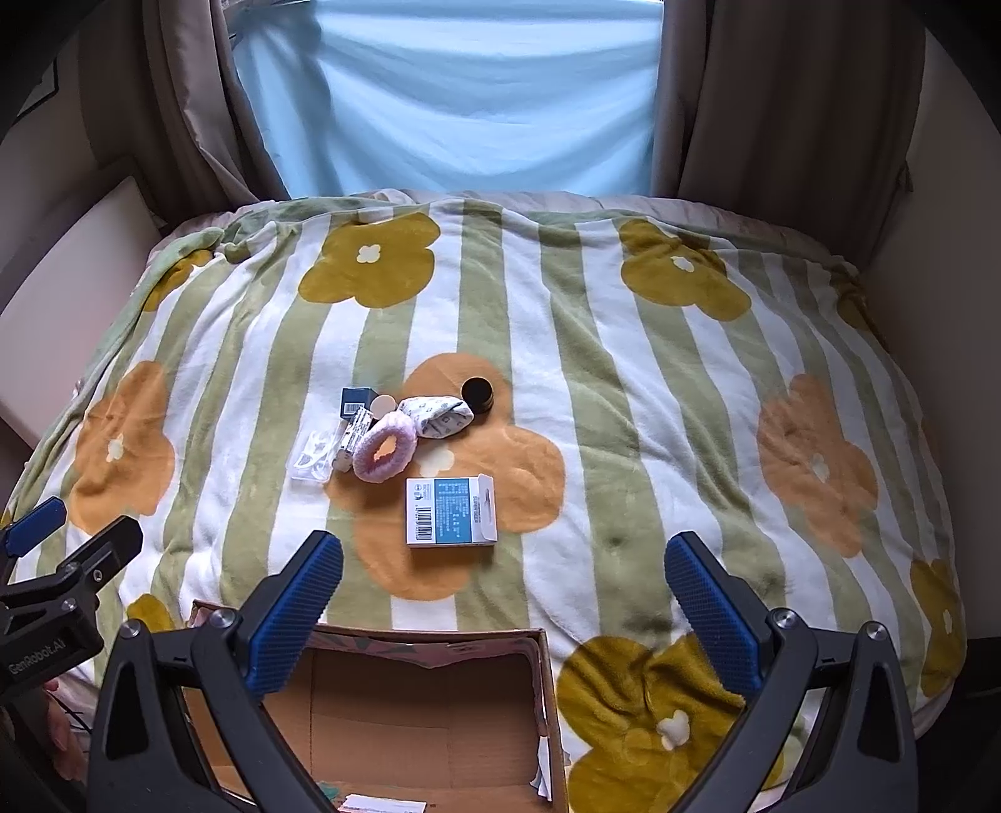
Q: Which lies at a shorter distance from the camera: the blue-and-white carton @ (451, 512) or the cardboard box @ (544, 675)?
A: The cardboard box, it seems.
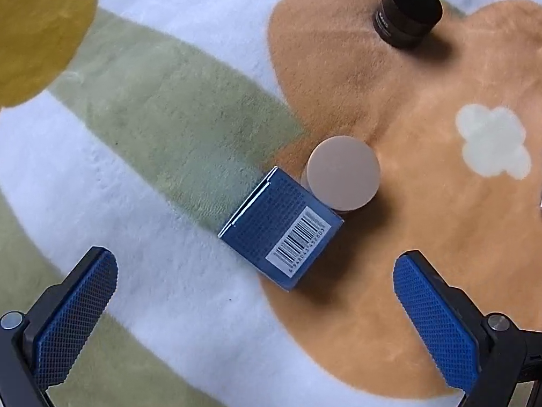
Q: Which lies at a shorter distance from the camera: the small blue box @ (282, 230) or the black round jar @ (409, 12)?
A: The small blue box, it seems.
